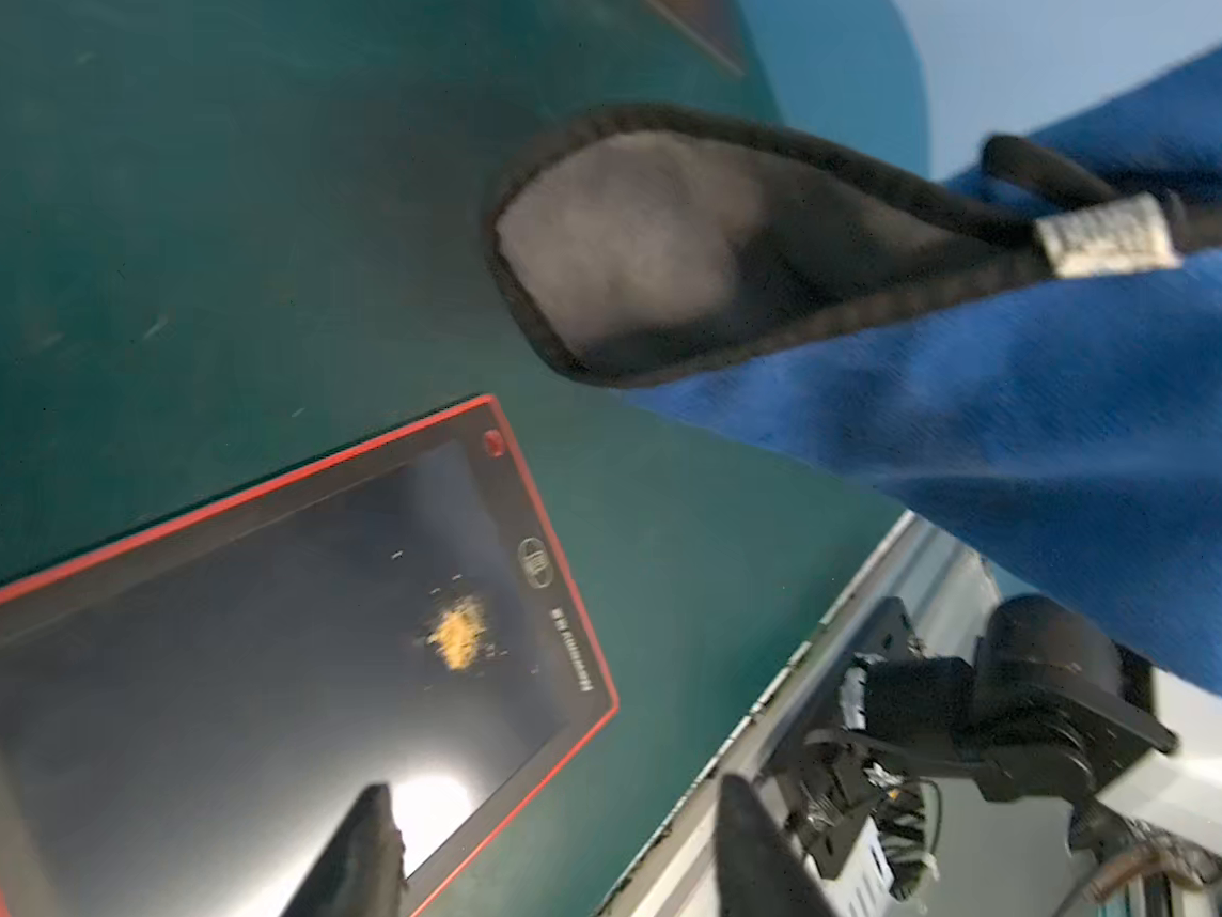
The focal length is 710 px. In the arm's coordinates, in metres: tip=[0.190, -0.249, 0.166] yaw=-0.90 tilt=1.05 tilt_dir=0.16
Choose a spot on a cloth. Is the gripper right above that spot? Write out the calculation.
Cloth: pixel (1042, 414)
Going straight down, the gripper lands at: (202, 742)
Offset right in the image ≈ 0.116 m
Offset up in the image ≈ 0.067 m
Image right, in the arm's axes = (cos(yaw), sin(yaw)) = (cos(-0.90), sin(-0.90)) = (0.622, -0.783)
Image up, in the arm's axes = (-sin(yaw), cos(yaw)) = (0.783, 0.622)
Move = offset right × image right + offset up × image up = 0.116 × (0.622, -0.783) + 0.067 × (0.783, 0.622) = (0.125, -0.049) m
Target = tip + move = (0.190, -0.249) + (0.125, -0.049) = (0.315, -0.298) m
Distance to move = √(0.125² + (-0.049)²) = 0.134 m
Lined up (within 0.02 m)? 0.134 ≥ 0.02, so no
